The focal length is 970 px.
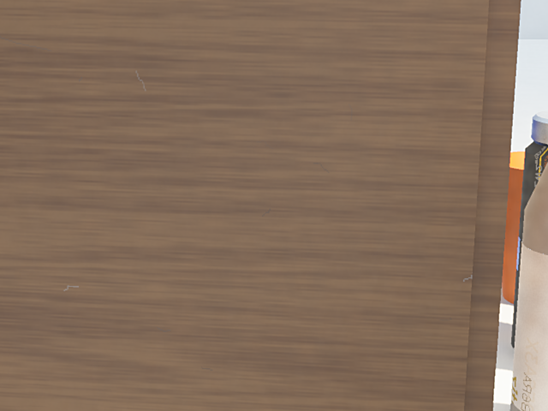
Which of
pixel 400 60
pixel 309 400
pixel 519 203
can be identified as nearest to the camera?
pixel 400 60

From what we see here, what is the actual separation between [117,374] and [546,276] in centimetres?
22.1

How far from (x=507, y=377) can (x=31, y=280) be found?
0.324 m

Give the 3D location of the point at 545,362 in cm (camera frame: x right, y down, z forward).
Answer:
(12.4, 7.2, 44.3)

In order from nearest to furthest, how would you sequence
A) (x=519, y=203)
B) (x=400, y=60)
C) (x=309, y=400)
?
(x=400, y=60)
(x=309, y=400)
(x=519, y=203)

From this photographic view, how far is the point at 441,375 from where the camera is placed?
0.934ft

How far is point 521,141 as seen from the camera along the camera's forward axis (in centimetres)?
133.9

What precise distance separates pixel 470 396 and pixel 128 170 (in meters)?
0.121

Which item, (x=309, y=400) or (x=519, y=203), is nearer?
(x=309, y=400)

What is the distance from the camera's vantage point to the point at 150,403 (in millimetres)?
297

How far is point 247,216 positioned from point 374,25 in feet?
0.213

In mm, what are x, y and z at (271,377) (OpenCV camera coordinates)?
(-1, 51, 291)

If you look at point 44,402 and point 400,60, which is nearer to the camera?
point 400,60

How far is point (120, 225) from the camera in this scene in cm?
28.5

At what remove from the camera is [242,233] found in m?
0.282

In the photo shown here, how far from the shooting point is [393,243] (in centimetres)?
27.7

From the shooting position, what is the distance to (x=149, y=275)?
288 mm

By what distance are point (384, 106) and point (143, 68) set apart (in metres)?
0.069

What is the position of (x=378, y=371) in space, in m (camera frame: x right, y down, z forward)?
(0.031, 0.049, 0.286)

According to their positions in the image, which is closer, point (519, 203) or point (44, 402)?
point (44, 402)

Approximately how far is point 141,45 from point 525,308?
252 millimetres

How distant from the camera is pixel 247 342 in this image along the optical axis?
289mm

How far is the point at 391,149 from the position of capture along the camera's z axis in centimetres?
27.1
